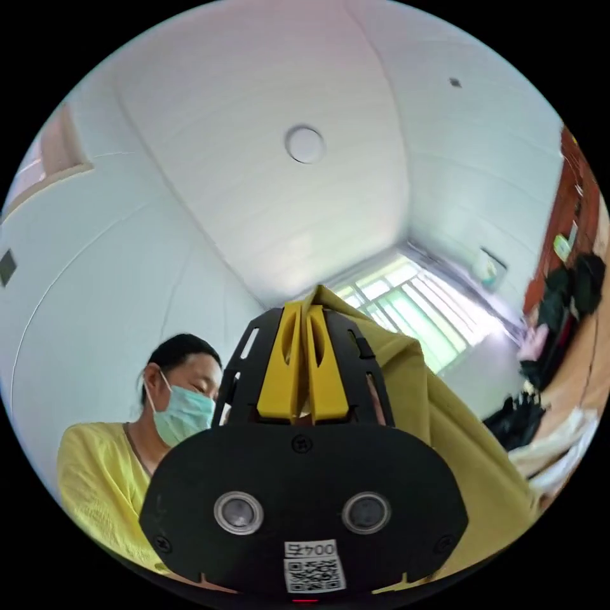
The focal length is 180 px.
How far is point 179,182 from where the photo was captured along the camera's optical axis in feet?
4.632

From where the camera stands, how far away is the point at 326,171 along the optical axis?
187.7 centimetres

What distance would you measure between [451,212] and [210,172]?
3.220 metres

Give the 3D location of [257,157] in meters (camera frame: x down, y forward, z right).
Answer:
(-1.755, 1.545, -0.550)

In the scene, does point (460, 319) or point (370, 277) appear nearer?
point (460, 319)

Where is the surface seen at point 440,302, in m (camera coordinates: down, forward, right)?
(-0.122, 2.349, 2.155)

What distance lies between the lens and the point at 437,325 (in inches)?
85.64

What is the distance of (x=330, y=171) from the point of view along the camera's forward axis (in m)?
1.881

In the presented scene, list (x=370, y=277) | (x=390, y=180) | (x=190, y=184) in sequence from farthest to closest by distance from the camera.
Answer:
(x=370, y=277) → (x=390, y=180) → (x=190, y=184)

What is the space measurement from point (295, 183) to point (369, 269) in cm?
203.4

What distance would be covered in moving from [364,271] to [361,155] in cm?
199.9

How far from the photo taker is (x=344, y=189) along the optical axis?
6.968 ft

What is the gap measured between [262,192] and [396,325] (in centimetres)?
262.9

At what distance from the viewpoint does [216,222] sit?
197.5 cm

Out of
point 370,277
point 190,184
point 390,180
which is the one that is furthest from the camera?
point 370,277

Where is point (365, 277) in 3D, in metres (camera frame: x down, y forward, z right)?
(-0.612, 3.191, 1.140)

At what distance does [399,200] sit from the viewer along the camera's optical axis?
2.409 m

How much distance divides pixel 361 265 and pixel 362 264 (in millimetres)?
29

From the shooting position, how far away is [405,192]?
230.5 cm

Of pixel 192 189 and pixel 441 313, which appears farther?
pixel 441 313

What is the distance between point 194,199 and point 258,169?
2.838 ft

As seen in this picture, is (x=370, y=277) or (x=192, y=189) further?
(x=370, y=277)

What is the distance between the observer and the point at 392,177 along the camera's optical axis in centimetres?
207.7
